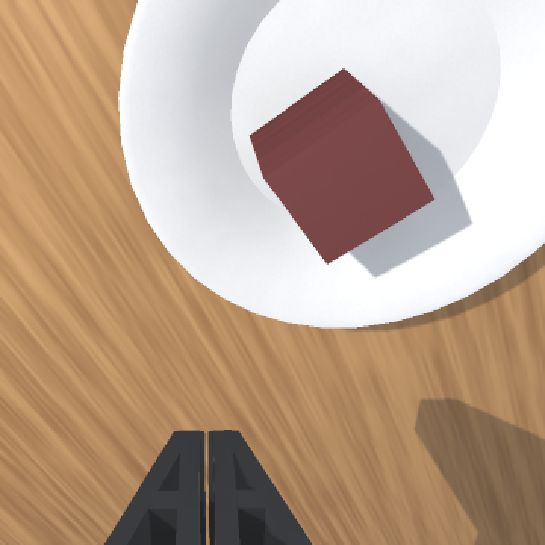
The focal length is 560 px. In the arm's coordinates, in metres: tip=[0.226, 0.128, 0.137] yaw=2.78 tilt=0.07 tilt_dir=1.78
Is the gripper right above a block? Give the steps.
Block: at (339, 165)
Going straight down, the gripper lands at: (194, 250)
Offset right in the picture ≈ 0.037 m
Offset up in the picture ≈ 0.035 m
Picture right, in the arm's axes = (cos(yaw), sin(yaw)) = (cos(2.78), sin(2.78)) = (-0.935, 0.354)
Picture up, in the arm's axes = (-sin(yaw), cos(yaw)) = (-0.354, -0.935)
Move = offset right · picture right + offset up · picture up = 0.037 · (-0.935, 0.354) + 0.035 · (-0.354, -0.935) = (-0.047, -0.020) m
Goal = tip + move = (0.226, 0.128) + (-0.047, -0.020) = (0.179, 0.108) m
Distance to move = √((-0.047)² + (-0.020)²) = 0.051 m
Lined up (within 0.02 m)? 0.051 ≥ 0.02, so no
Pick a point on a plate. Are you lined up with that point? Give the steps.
Plate: at (454, 99)
Going straight down, the gripper lands at: (194, 250)
Offset right in the picture ≈ 0.079 m
Offset up in the picture ≈ 0.042 m
Picture right, in the arm's axes = (cos(yaw), sin(yaw)) = (cos(2.78), sin(2.78)) = (-0.935, 0.354)
Picture up, in the arm's axes = (-sin(yaw), cos(yaw)) = (-0.354, -0.935)
Move = offset right · picture right + offset up · picture up = 0.079 · (-0.935, 0.354) + 0.042 · (-0.354, -0.935) = (-0.089, -0.011) m
Goal = tip + move = (0.226, 0.128) + (-0.089, -0.011) = (0.137, 0.117) m
Distance to move = √((-0.089)² + (-0.011)²) = 0.090 m
Lined up (within 0.02 m)? 0.090 ≥ 0.02, so no
